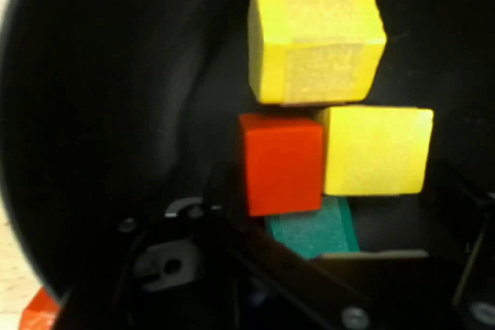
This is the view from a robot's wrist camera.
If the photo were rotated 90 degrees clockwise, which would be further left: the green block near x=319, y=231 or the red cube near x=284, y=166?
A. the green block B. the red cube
A
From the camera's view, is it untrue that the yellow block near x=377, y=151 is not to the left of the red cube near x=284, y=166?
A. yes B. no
B
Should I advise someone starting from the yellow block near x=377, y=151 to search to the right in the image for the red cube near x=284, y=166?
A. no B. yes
A
